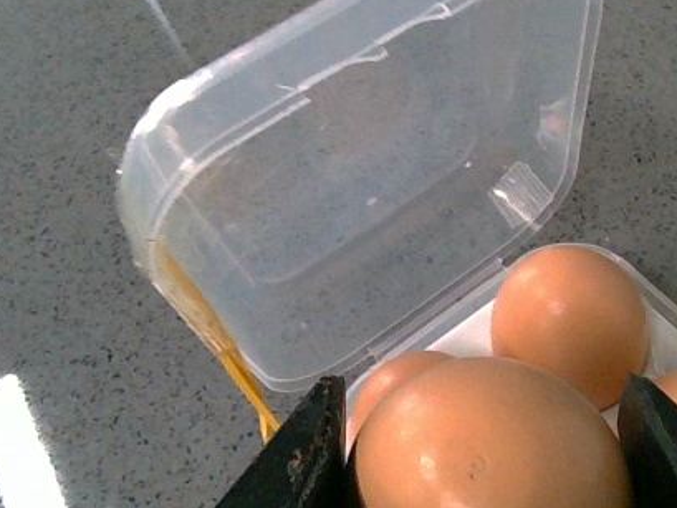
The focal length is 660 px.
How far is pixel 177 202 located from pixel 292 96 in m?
0.024

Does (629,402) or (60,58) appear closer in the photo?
(629,402)

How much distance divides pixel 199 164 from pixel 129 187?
1.5 centimetres

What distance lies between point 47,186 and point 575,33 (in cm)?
27.7

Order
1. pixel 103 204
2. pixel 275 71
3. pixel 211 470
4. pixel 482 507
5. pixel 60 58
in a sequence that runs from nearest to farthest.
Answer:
pixel 482 507, pixel 275 71, pixel 211 470, pixel 103 204, pixel 60 58

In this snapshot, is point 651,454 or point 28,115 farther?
point 28,115

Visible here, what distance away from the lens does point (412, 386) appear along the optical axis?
0.090 m

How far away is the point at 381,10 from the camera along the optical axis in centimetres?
11.0

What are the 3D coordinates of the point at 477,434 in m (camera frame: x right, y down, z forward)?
(0.017, 0.022, 0.080)

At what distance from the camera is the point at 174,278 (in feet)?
0.388

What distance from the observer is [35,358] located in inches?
10.76

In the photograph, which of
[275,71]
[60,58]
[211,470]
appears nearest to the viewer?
[275,71]

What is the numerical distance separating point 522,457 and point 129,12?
0.404 meters

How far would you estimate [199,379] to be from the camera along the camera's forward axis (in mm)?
245

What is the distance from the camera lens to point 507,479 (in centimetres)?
7.6

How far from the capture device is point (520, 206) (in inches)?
7.57

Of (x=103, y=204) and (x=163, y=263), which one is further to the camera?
(x=103, y=204)

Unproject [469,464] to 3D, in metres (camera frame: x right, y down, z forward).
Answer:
(0.016, 0.025, 0.078)

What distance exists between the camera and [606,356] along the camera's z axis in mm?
157

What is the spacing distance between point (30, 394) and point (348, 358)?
14.1 centimetres

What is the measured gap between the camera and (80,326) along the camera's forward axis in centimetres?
27.6

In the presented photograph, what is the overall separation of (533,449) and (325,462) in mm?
26

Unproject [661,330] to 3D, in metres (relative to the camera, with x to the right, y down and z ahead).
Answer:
(0.088, 0.021, 0.171)
